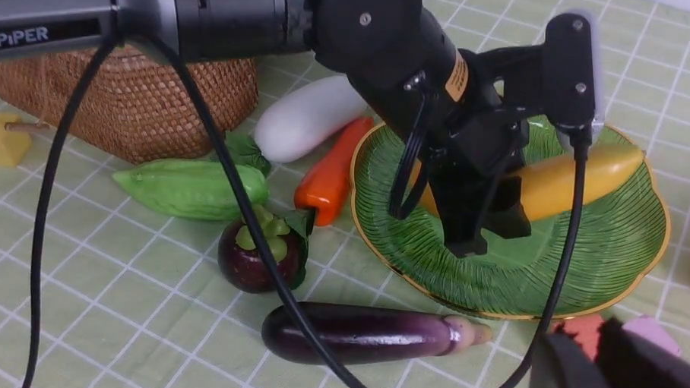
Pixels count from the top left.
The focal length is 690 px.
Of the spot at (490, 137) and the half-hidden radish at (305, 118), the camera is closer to the spot at (490, 137).
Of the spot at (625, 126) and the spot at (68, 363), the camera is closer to the spot at (68, 363).
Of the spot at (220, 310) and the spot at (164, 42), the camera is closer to the spot at (164, 42).
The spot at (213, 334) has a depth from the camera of 514 millimetres.
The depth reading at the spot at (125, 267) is 555 millimetres.
